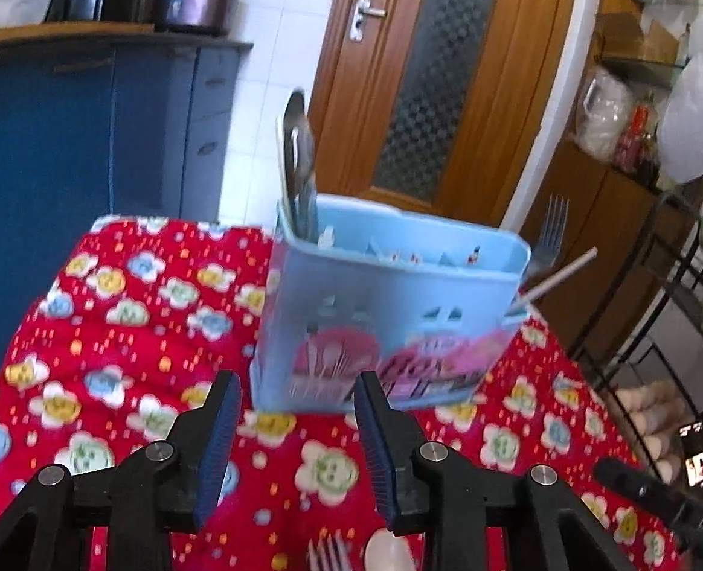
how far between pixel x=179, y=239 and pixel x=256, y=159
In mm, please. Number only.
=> 1119
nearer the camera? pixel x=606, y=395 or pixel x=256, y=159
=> pixel x=606, y=395
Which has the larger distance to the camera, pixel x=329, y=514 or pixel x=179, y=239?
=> pixel x=179, y=239
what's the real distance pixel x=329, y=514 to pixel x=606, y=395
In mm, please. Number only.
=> 462
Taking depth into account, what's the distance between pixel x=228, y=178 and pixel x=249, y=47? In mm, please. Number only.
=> 554
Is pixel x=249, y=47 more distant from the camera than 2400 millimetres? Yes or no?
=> no
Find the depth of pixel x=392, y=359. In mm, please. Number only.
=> 228
